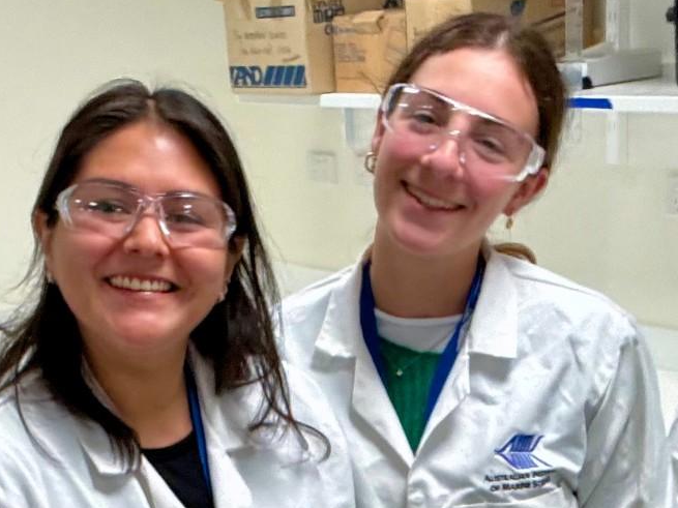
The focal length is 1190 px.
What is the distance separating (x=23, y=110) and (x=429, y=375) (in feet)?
7.11

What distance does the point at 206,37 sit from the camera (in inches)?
149

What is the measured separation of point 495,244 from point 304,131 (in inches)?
78.3

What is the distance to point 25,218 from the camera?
136 inches

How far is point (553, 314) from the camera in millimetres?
1629

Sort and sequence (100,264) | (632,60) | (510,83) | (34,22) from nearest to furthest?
(100,264) < (510,83) < (632,60) < (34,22)

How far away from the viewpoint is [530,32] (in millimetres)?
1697

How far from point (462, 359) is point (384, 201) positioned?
232 millimetres

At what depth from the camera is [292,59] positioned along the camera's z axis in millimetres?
2949

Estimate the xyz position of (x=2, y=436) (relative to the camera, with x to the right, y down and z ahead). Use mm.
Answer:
(-355, 192, 1225)

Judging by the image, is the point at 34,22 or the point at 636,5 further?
the point at 34,22

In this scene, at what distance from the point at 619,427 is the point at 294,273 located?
87.6 inches

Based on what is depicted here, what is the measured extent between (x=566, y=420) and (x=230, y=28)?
6.04 ft

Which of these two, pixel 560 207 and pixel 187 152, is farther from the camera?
pixel 560 207

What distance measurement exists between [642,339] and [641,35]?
124cm

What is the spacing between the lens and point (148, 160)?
129 cm

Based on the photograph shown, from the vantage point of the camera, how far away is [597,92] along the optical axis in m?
2.42

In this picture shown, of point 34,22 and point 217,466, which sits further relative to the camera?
point 34,22

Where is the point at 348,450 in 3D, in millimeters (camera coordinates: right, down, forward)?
(10, 249, 1510)

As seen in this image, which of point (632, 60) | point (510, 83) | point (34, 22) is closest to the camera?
point (510, 83)

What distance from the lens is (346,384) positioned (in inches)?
62.5

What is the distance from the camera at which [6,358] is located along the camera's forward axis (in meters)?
1.33

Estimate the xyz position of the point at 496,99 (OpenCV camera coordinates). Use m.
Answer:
(0.20, -0.20, 1.59)
